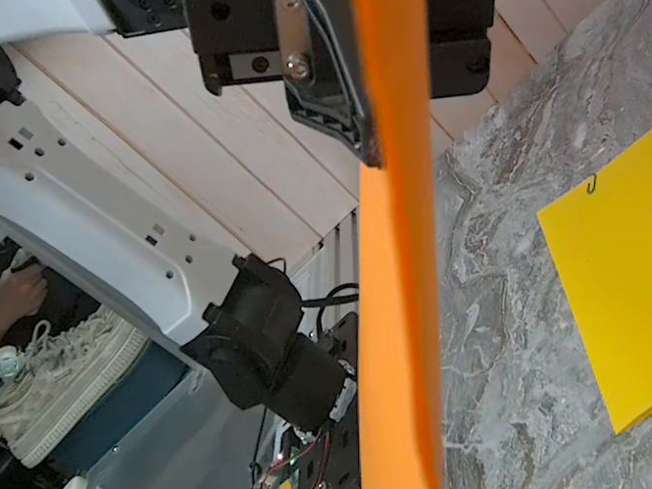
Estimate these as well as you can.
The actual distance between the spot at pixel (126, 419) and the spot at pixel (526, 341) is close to 27.1 inches.
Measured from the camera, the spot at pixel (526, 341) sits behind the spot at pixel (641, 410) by 4.3 inches.
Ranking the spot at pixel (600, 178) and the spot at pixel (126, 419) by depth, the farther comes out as the spot at pixel (126, 419).
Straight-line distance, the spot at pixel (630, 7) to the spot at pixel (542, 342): 14.7 inches.
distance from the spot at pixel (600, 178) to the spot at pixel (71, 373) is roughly 29.7 inches
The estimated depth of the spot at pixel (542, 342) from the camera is 17.3 inches.
